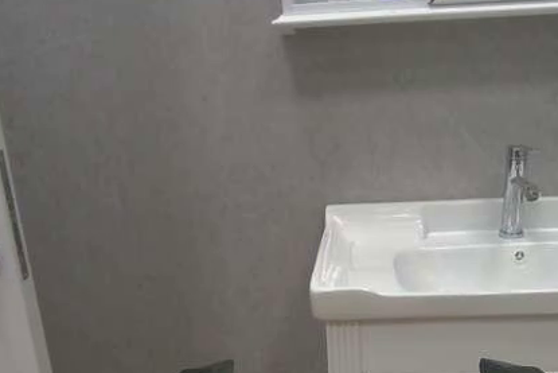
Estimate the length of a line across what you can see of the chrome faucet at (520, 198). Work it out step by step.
Real span ≈ 18.6 cm
Edges: (517, 237), (526, 148)
Apparent span = √((526 - 517)² + (237 - 148)²) = 89 px
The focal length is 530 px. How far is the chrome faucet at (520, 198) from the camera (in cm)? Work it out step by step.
Depth = focal length × real span / apparent span = 530 × 18.6 / 89 = 110.8 cm
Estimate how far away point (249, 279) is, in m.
1.247
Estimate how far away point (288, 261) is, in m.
1.230
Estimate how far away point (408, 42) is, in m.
1.081
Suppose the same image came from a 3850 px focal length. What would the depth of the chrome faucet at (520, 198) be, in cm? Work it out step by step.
Depth = focal length × real span / apparent span = 3850 × 18.6 / 89 = 804.6 cm
